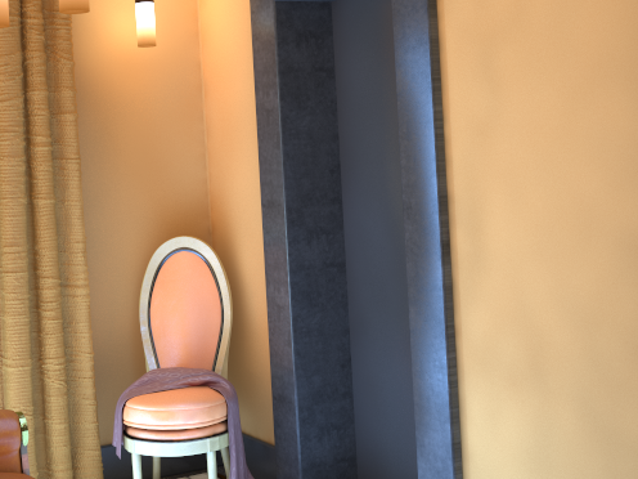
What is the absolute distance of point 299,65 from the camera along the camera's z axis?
488 centimetres

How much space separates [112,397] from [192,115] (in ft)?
4.58

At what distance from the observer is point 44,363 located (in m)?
4.98

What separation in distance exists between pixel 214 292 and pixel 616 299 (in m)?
2.35

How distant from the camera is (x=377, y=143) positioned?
475cm

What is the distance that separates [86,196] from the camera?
5.25 meters

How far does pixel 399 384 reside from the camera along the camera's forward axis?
4.77 m

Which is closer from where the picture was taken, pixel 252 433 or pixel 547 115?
pixel 547 115

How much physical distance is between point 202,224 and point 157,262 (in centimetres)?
35

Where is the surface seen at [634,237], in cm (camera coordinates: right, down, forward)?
(88, -1, 327)

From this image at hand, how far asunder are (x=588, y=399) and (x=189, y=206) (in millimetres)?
2560

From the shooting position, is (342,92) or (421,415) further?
(342,92)

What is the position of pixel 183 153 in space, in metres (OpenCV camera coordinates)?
(-0.66, -0.42, 5.50)

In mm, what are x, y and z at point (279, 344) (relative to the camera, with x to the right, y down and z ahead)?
(-174, 455, 5015)

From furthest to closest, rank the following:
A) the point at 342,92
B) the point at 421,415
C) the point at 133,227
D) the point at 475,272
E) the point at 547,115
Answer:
the point at 133,227, the point at 342,92, the point at 421,415, the point at 475,272, the point at 547,115

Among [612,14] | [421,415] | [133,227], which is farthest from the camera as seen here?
[133,227]

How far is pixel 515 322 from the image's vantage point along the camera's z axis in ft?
12.3

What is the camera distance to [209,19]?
214 inches

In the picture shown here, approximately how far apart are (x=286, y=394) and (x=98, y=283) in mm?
1040

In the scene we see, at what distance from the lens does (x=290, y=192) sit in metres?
4.88

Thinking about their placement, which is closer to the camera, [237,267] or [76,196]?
[76,196]

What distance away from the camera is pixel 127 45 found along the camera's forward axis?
17.5 ft

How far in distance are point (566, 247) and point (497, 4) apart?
0.81 metres
